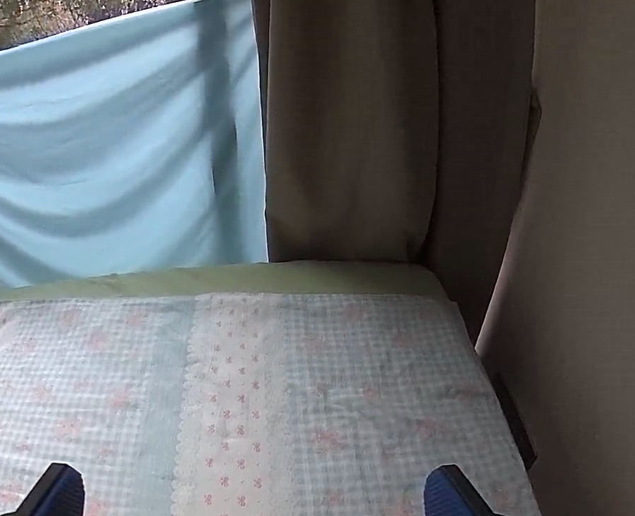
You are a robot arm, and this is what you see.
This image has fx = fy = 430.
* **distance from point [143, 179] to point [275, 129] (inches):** 17.1
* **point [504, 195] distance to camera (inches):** 35.6
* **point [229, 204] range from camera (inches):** 45.9
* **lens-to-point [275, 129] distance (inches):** 34.1
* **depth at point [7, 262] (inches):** 44.3
